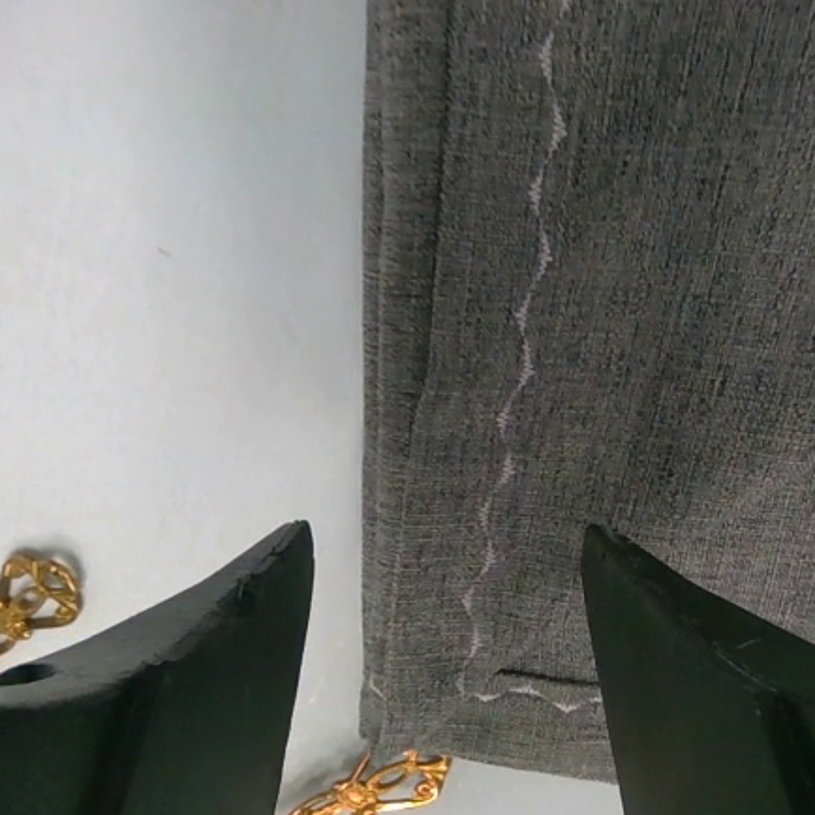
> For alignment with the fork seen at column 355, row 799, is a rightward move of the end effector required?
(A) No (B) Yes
A
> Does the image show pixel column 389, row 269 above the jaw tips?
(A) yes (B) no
A
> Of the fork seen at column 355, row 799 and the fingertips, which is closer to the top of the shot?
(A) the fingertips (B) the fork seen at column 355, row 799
A
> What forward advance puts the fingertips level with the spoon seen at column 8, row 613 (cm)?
1.6 cm
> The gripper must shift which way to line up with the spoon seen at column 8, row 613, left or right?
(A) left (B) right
A
